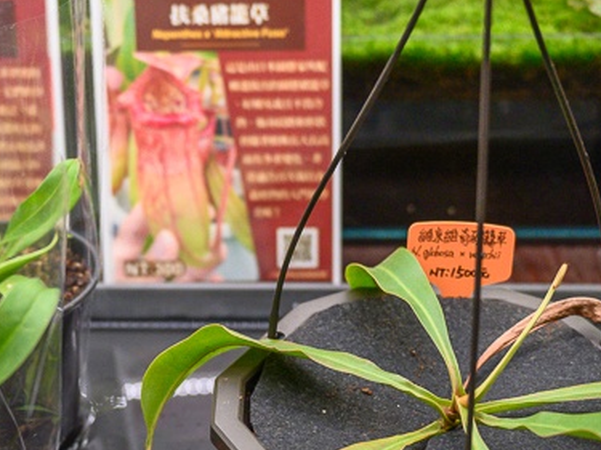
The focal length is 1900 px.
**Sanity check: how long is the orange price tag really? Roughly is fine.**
42 millimeters.

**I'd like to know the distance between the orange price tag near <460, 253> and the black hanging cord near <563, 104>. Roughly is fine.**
110 millimeters.

